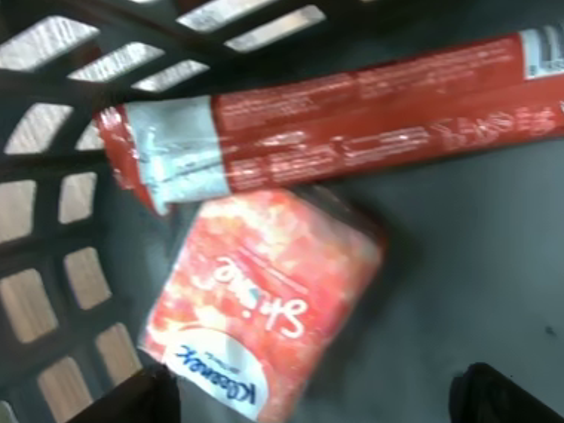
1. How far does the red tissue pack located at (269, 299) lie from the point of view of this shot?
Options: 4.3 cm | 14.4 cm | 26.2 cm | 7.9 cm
14.4 cm
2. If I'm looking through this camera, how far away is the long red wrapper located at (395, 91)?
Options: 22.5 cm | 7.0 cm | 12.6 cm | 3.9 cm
12.6 cm
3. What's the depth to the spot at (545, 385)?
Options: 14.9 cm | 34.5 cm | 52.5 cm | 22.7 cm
14.9 cm
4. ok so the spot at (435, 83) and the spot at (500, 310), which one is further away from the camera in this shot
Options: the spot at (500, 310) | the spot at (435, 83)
the spot at (500, 310)
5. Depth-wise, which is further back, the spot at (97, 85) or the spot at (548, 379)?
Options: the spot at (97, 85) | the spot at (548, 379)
the spot at (548, 379)
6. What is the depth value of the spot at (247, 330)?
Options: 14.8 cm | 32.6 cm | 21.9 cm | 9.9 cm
14.8 cm
